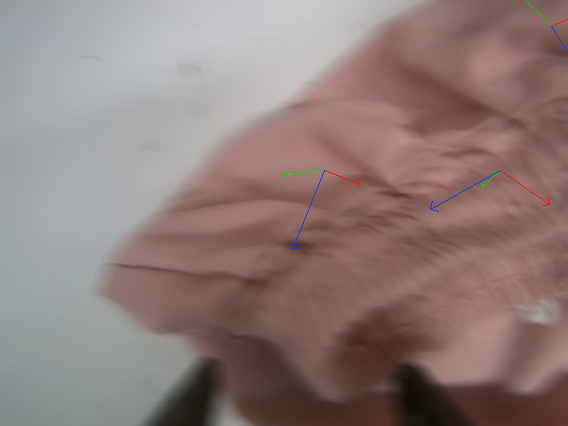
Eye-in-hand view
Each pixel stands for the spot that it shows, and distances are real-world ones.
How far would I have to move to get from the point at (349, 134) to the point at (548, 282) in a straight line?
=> Close to 4.2 in.
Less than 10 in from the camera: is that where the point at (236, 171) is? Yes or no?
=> Yes
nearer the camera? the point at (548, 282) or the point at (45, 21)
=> The point at (548, 282).
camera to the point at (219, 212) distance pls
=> 5.8 in or so.
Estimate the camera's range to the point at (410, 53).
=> The depth is 6.0 in.
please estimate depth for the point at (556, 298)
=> Depth: 4.3 in.
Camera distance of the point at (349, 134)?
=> I'd say 5.7 in.
